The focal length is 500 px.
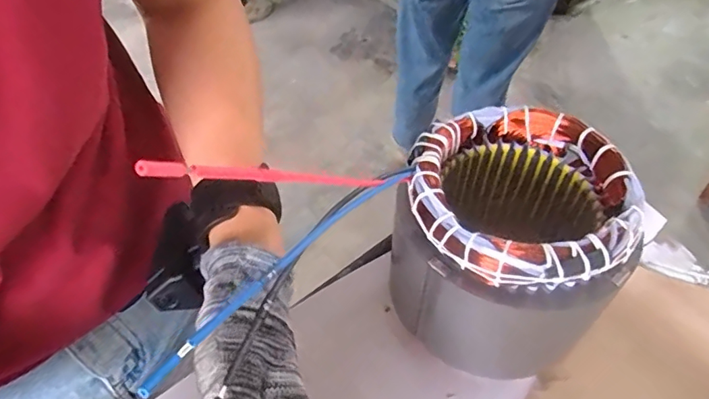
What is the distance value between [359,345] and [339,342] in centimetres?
1.7

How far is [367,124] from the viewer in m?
1.784

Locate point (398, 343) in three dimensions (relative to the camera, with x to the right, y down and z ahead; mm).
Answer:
(36, 119, 418)

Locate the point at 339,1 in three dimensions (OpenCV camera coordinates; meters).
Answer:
(-0.063, -0.841, 2.137)

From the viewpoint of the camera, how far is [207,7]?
331mm

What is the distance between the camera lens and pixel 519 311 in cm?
29.5

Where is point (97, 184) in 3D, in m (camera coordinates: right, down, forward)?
(-0.154, -0.009, 0.302)

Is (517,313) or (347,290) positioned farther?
(347,290)

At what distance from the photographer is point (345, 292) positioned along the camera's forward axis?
439 mm

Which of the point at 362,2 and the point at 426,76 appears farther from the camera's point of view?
the point at 362,2

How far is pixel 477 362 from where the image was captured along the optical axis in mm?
360

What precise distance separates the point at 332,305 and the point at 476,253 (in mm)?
186

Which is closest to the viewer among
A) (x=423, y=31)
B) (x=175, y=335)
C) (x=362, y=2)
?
(x=175, y=335)

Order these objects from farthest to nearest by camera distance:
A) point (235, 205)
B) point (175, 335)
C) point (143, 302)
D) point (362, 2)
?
point (362, 2) > point (175, 335) > point (143, 302) > point (235, 205)

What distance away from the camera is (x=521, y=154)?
37.2 centimetres

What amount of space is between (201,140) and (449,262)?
17.0cm

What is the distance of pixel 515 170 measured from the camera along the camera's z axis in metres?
0.380

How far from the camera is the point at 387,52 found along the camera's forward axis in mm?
1923

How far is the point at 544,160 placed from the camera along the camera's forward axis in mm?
369

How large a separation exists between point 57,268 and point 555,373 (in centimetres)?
35.5

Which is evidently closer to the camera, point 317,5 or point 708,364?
point 708,364

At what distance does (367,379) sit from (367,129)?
142.0 cm

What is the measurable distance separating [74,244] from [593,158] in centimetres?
33.2
